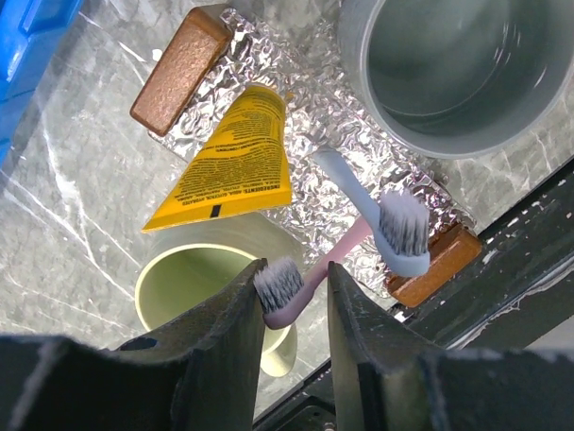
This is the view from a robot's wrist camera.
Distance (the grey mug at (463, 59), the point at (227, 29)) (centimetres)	14
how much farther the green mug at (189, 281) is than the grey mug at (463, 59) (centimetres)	6
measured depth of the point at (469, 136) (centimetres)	19
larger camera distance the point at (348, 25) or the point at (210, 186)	point at (348, 25)
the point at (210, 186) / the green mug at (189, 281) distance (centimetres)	18
